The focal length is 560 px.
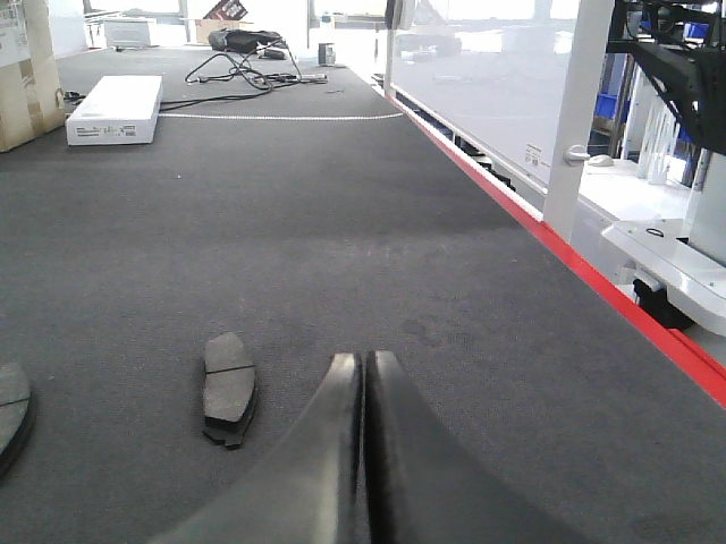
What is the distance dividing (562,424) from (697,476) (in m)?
0.080

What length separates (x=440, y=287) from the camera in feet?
1.813

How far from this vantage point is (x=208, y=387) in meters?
0.380

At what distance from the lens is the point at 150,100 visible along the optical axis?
1.193 metres

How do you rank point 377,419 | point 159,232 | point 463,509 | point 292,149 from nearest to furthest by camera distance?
1. point 463,509
2. point 377,419
3. point 159,232
4. point 292,149

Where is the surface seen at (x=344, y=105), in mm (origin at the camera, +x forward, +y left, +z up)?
(1496, 51, 395)

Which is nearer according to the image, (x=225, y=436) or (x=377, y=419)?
(x=377, y=419)

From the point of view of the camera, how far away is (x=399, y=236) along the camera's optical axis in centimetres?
67.2

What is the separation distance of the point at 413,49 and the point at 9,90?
0.947 metres

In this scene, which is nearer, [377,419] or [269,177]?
[377,419]

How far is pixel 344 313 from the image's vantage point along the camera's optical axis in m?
0.502

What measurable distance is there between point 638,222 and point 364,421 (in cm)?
154.1

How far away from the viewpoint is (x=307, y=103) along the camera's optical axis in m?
1.499

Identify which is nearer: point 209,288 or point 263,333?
point 263,333

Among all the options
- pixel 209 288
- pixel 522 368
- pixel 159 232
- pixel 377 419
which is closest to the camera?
pixel 377 419

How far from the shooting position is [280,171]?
916mm

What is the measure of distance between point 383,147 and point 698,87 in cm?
69.1

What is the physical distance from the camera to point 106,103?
1145mm

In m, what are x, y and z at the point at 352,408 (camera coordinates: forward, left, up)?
(0.098, 0.002, -0.027)

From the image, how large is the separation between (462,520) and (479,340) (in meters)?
0.411

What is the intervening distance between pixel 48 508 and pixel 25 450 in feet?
0.175

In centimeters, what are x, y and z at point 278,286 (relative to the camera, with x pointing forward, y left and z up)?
(54.5, 8.3, -3.1)

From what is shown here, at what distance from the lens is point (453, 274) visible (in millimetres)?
580
